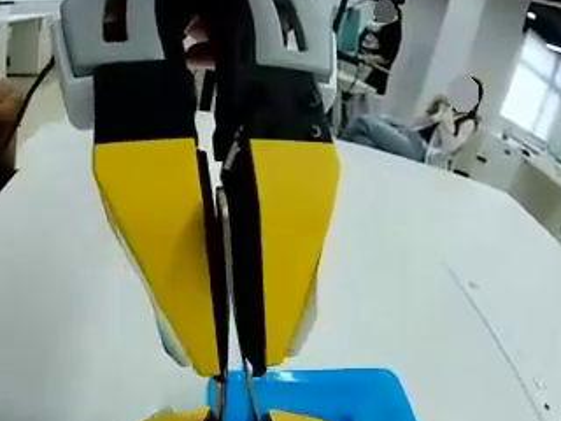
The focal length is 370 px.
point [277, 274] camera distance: 0.072 m
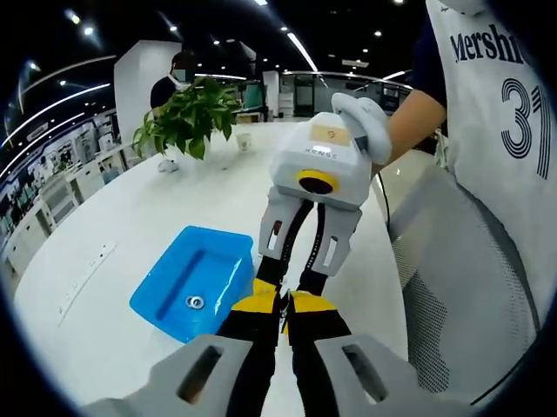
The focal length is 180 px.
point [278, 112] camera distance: 5.678 m
